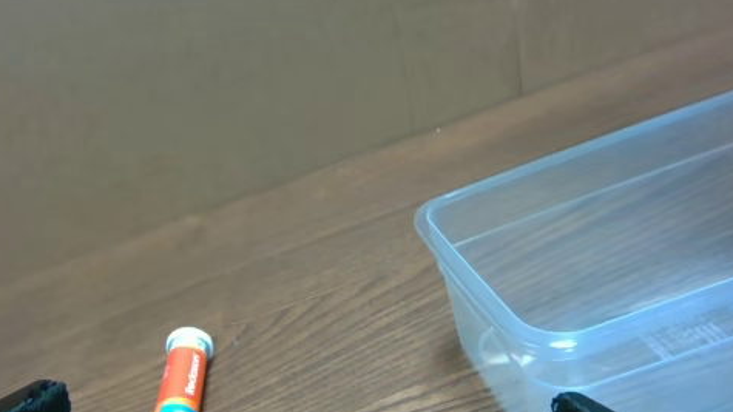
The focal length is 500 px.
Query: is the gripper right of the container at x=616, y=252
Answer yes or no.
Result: No.
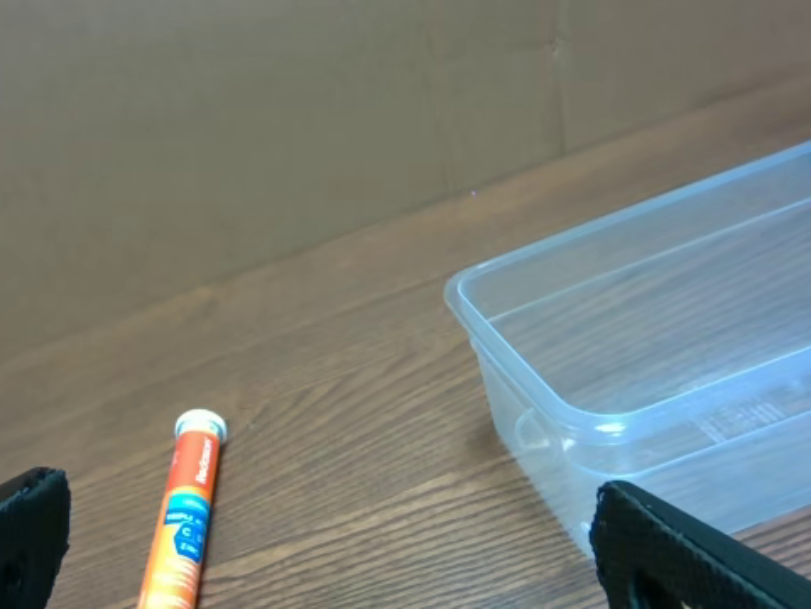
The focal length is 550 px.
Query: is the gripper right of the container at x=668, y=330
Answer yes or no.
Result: No.
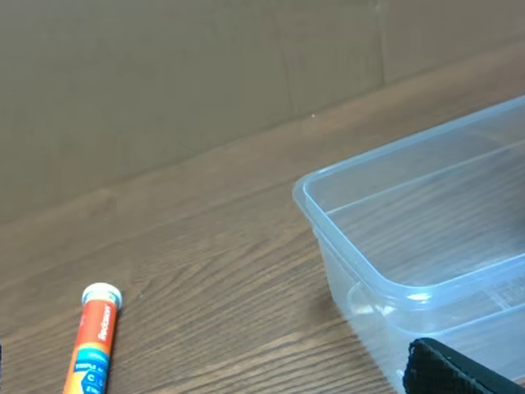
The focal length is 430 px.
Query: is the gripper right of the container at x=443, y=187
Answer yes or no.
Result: No.
